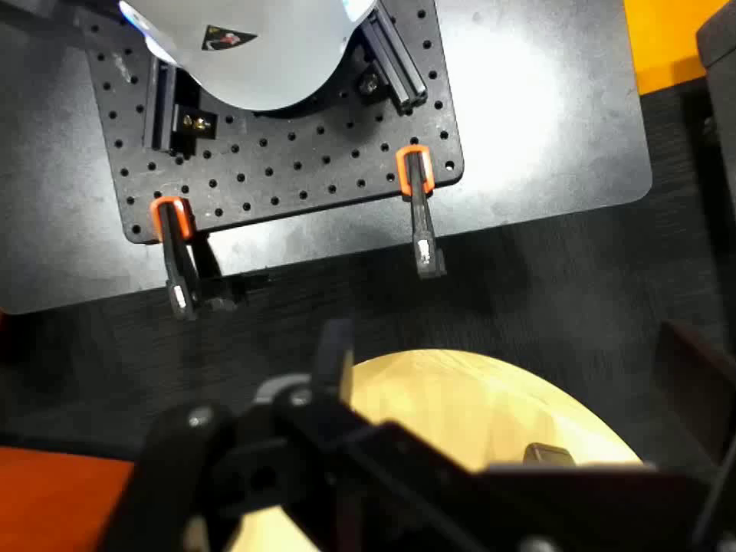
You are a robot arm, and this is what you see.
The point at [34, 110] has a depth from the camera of 52.2 centimetres.
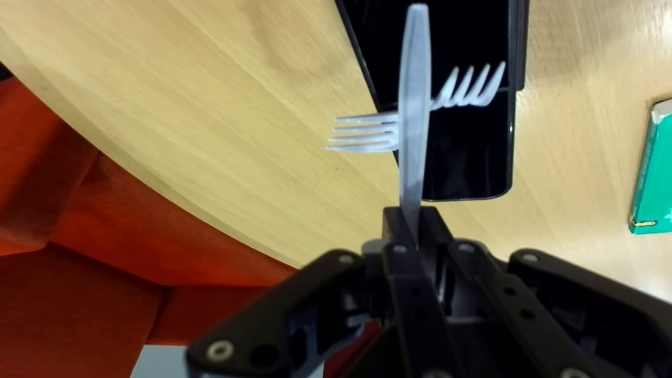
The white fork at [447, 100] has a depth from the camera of 16.8 centimetres.
